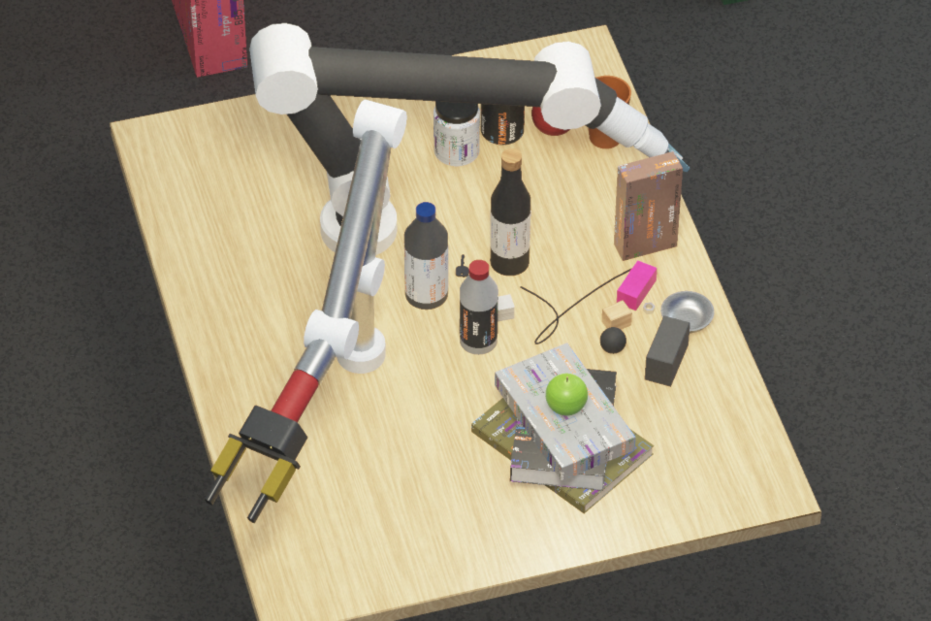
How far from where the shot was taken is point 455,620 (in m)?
5.67

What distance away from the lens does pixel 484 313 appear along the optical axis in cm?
512.1

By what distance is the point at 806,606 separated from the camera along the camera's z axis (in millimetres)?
5694

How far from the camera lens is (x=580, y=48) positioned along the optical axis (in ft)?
17.21

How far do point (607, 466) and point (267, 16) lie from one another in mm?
1844

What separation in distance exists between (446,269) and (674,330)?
35.1 centimetres

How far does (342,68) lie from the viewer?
5068 mm

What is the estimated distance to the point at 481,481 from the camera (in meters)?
5.03

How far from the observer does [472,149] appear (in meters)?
5.42

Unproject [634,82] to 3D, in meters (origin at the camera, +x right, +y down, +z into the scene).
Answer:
(0.312, -0.420, 6.482)

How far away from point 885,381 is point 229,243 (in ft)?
4.24

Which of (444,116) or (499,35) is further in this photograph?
(499,35)

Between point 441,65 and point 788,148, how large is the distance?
138.7 cm

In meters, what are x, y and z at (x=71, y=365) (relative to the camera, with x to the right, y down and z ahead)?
(-0.677, 0.094, 6.029)

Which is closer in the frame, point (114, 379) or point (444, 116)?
point (444, 116)

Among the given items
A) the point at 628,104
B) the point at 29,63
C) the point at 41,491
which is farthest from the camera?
the point at 29,63

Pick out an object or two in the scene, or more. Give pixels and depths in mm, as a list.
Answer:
- block [617, 315]: 5197 mm

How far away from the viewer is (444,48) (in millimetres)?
6541
